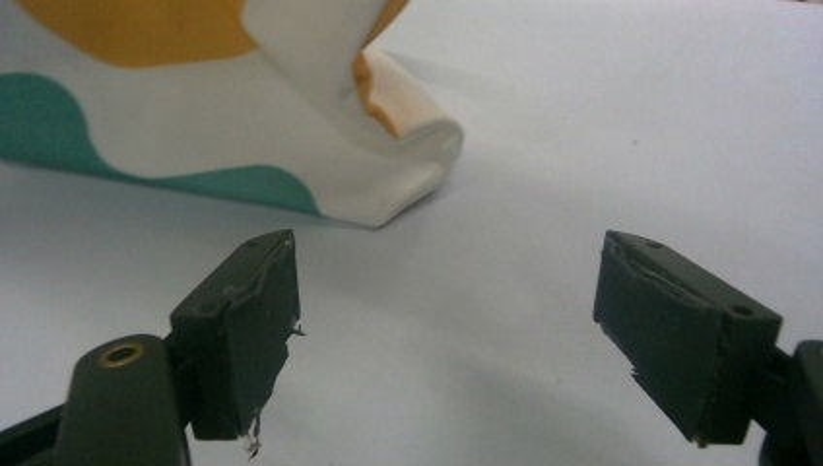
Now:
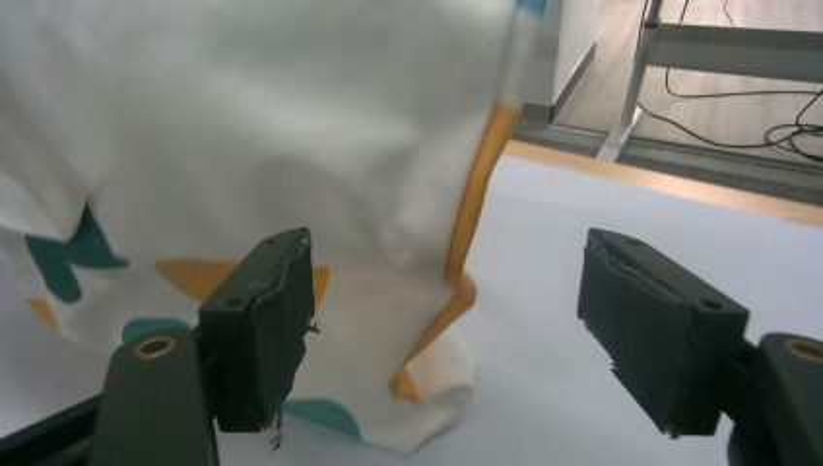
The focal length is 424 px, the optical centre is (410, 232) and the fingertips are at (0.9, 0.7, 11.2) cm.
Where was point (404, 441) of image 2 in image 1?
[375, 207]
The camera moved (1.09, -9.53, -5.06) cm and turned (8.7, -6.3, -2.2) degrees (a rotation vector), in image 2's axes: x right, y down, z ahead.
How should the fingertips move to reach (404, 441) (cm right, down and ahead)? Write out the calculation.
In image 1: (375, 207)
Lens distortion: small
Corrected for the turn = (375, 207) rotated by (-8.7, 6.3, 2.2) degrees = (421, 271)
Parallax in y = 271 − 441 = -170 px
Pixels from centre = 271 − 232 = 39 px
Depth = (focal length × move down − pixels from centre × move ahead) ÷ parallax = (424 × (-9.53) − 39 × (-5.06)) ÷ (-170) = (-4040.72 − (-197.34)) ÷ (-170) = -3843.38 ÷ (-170) = 22.6 cm
Right of the camera = (x − centre x) × depth ÷ focal length = (404 − 410) × 22.6 ÷ 424 = -0.3 cm
Down from the camera = (y − centre y) × depth ÷ focal length = (441 − 232) × 22.6 ÷ 424 = 11.1 cm
From the fingertips = (right, down, depth) − fingertips = (-0.3, 11.1, 22.6) − (0.9, 0.7, 11.2) = (-1.2, 10.4, 11.4) cm
If I closed now, would that point be between the fingertips? no
